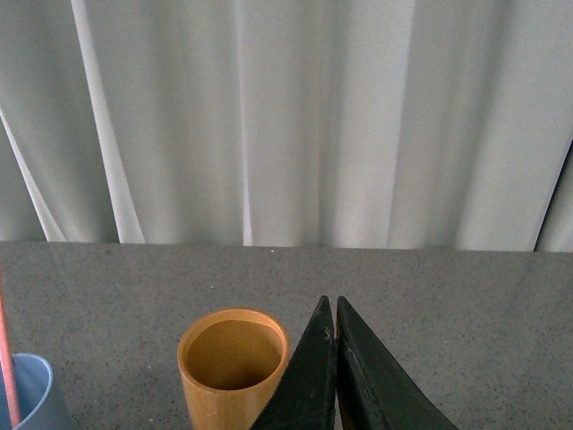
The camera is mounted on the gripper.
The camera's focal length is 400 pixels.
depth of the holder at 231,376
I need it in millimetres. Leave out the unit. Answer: 341
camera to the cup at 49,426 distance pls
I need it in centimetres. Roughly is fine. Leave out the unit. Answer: 29
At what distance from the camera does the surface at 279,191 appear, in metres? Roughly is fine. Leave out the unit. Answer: 0.57
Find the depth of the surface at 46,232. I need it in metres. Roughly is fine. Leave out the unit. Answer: 0.63
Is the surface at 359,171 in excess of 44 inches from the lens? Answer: no
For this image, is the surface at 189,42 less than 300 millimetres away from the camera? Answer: no
